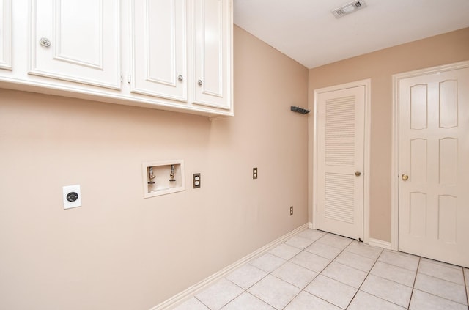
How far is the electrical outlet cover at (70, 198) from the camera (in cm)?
126.9
